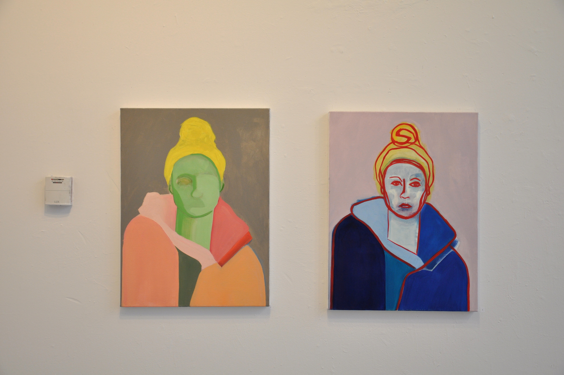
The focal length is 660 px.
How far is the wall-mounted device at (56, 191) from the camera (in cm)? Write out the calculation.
Endpoints: (58, 176), (58, 205)
Physical span ≈ 8.9 cm
Apparent span = 205 − 176 = 29 px
Depth = focal length × physical span / apparent span = 660 × 8.9 / 29 = 202.6 cm
